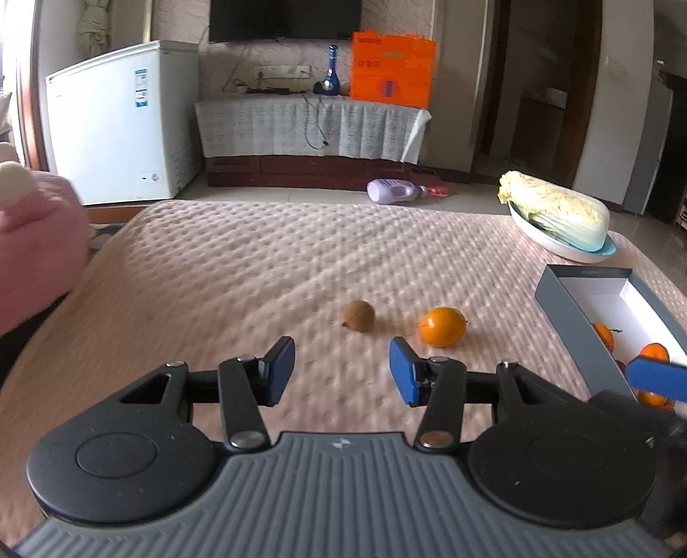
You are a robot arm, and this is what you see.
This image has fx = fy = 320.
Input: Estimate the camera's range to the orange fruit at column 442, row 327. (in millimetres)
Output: That's 237 mm.
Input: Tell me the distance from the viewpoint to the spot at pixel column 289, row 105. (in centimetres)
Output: That's 144.8 cm.
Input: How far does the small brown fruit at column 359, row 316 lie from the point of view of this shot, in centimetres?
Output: The small brown fruit at column 359, row 316 sits about 25.3 cm away.
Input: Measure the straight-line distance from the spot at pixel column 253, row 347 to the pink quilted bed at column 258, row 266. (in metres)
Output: Estimated: 0.108 m.
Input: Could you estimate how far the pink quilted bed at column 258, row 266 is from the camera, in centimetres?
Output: Close to 32.1 cm.
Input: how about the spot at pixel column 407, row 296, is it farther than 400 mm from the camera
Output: No.
